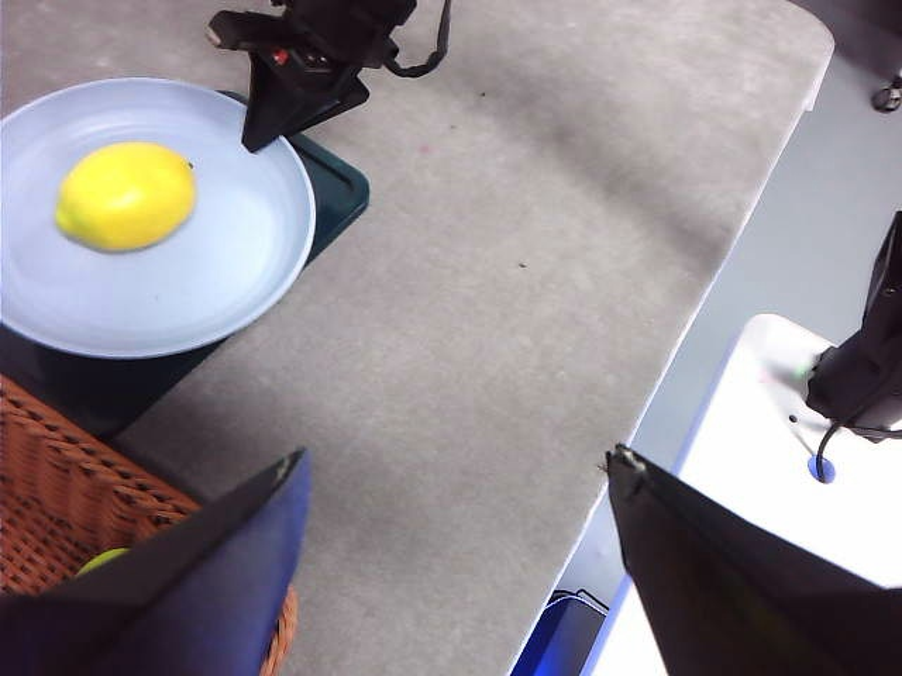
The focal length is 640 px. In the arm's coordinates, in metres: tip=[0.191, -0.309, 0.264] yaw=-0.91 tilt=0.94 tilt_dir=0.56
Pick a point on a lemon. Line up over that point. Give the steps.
Lemon: at (124, 195)
Going straight down, the gripper lands at: (403, 646)
Error right in the picture ≈ -0.181 m
Error up in the picture ≈ 0.238 m
Picture right, in the arm's axes = (cos(yaw), sin(yaw)) = (cos(-0.91), sin(-0.91)) = (0.614, -0.790)
Picture up, in the arm's axes = (-sin(yaw), cos(yaw)) = (0.790, 0.614)
Move = error right · picture right + error up · picture up = -0.181 · (0.614, -0.790) + 0.238 · (0.790, 0.614) = (0.077, 0.289) m
Target = tip + move = (0.191, -0.309) + (0.077, 0.289) = (0.268, -0.020) m
Distance to move = √(0.077² + 0.289²) = 0.299 m
Already lined up (within 0.02 m)? 0.299 ≥ 0.02, so no
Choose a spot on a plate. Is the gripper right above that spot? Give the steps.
Plate: at (213, 282)
Going straight down, the gripper lands at: (403, 646)
Error right in the picture ≈ -0.135 m
Error up in the picture ≈ 0.217 m
Picture right, in the arm's axes = (cos(yaw), sin(yaw)) = (cos(-0.91), sin(-0.91)) = (0.614, -0.790)
Picture up, in the arm's axes = (-sin(yaw), cos(yaw)) = (0.790, 0.614)
Move = error right · picture right + error up · picture up = -0.135 · (0.614, -0.790) + 0.217 · (0.790, 0.614) = (0.089, 0.240) m
Target = tip + move = (0.191, -0.309) + (0.089, 0.240) = (0.280, -0.069) m
Distance to move = √(0.089² + 0.240²) = 0.256 m
Lined up (within 0.02 m)? 0.256 ≥ 0.02, so no
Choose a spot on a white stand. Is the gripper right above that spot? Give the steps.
White stand: at (789, 409)
Going straight down, the gripper lands at: (403, 646)
Error right in the picture ≈ 0.263 m
Error up in the picture ≈ 0.153 m
Picture right, in the arm's axes = (cos(yaw), sin(yaw)) = (cos(-0.91), sin(-0.91)) = (0.614, -0.790)
Picture up, in the arm's axes = (-sin(yaw), cos(yaw)) = (0.790, 0.614)
Move = error right · picture right + error up · picture up = 0.263 · (0.614, -0.790) + 0.153 · (0.790, 0.614) = (0.282, -0.114) m
Target = tip + move = (0.191, -0.309) + (0.282, -0.114) = (0.473, -0.423) m
Distance to move = √(0.282² + (-0.114)²) = 0.304 m
Lined up (within 0.02 m)? 0.304 ≥ 0.02, so no
